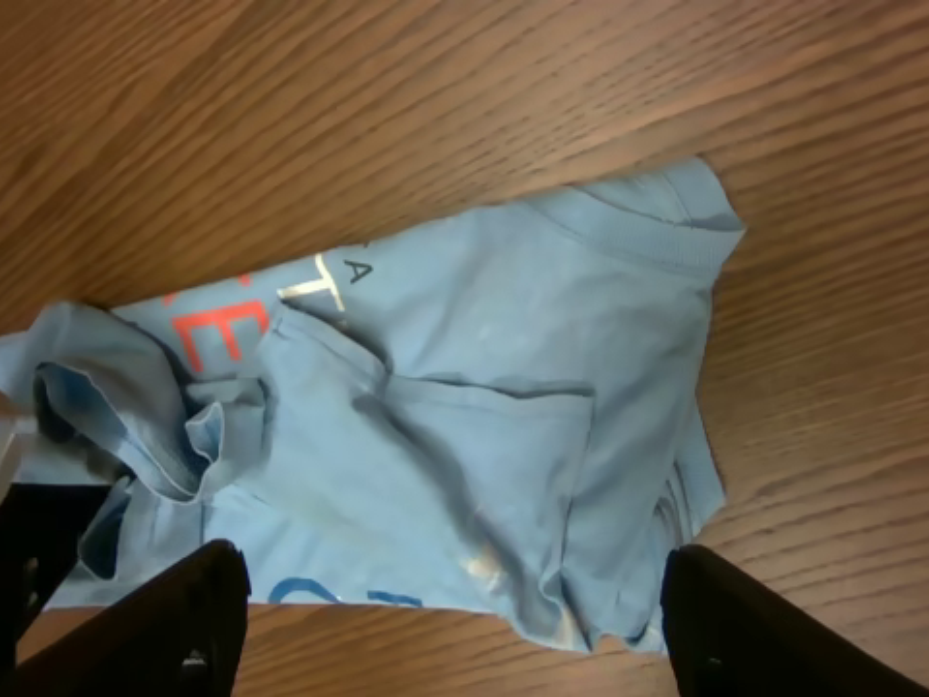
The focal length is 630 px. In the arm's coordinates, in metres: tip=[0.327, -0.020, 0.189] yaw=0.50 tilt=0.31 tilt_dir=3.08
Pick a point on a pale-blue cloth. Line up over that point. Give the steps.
Pale-blue cloth: pixel (395, 409)
Spot straight below the gripper: (567, 319)
Offset right in the picture ≈ -0.078 m
Offset up in the picture ≈ -0.050 m
Picture right, in the arm's axes = (cos(yaw), sin(yaw)) = (cos(0.50), sin(0.50)) = (0.878, 0.479)
Picture up, in the arm's axes = (-sin(yaw), cos(yaw)) = (-0.479, 0.878)
Move = offset right * picture right + offset up * picture up = -0.078 * (0.878, 0.479) + (-0.050) * (-0.479, 0.878) = (-0.045, -0.081) m
Target = tip + move = (0.327, -0.020) + (-0.045, -0.081) = (0.282, -0.101) m
Length of the move = sqrt((-0.045)^2 + (-0.081)^2) = 0.093 m
Lined up before moving (within 0.02 m)? 0.093 >= 0.02, so no
